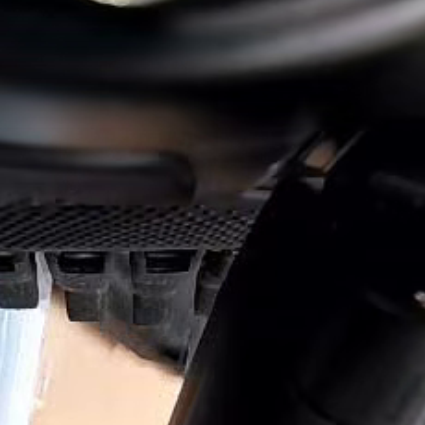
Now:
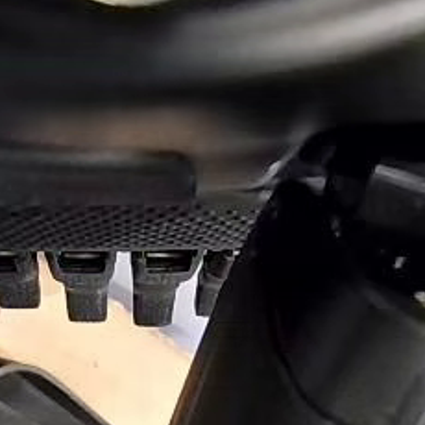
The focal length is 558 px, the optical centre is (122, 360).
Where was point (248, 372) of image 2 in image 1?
on the gripper
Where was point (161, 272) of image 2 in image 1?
on the gripper
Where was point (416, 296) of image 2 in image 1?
on the gripper
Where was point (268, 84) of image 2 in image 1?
on the gripper
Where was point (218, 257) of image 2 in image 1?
on the gripper
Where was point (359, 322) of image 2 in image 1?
on the gripper
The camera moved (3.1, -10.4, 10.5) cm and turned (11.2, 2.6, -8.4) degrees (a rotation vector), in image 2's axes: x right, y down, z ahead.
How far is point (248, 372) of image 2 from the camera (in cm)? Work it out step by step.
In image 1: it moves with the camera, so can't triangulate
Depth ≈ 6.2 cm
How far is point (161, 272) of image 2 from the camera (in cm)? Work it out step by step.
In image 1: it moves with the camera, so can't triangulate
Depth ≈ 13.0 cm
